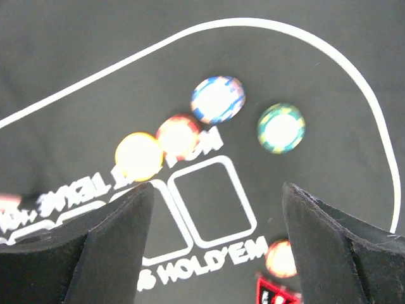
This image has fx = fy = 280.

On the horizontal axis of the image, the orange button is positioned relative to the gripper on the left.
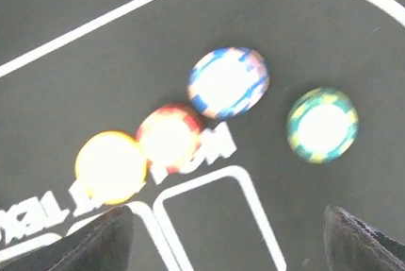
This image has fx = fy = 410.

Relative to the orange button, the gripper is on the right.
